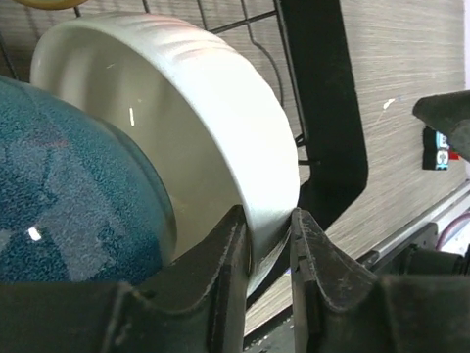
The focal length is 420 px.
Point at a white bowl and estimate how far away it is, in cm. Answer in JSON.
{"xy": [157, 50], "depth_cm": 11.5}
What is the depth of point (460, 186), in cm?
69.3
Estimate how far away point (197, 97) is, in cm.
11.2
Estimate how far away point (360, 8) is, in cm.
41.8
